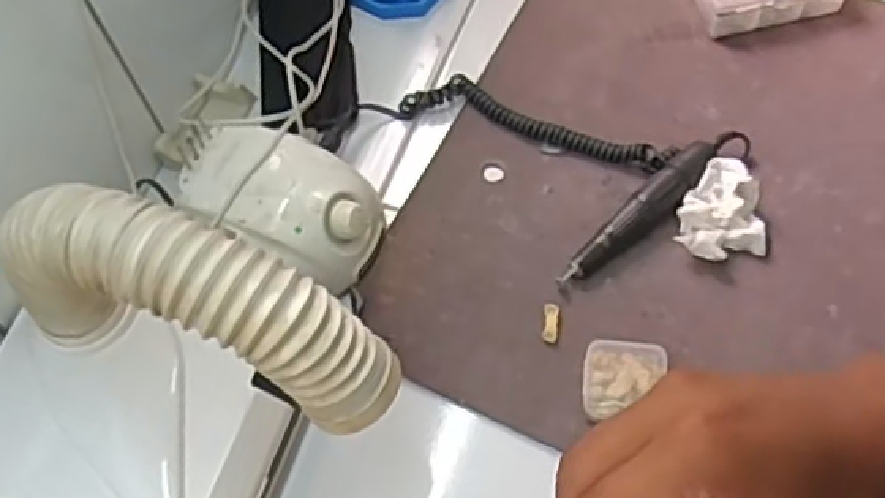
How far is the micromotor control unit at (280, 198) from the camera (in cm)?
67.6
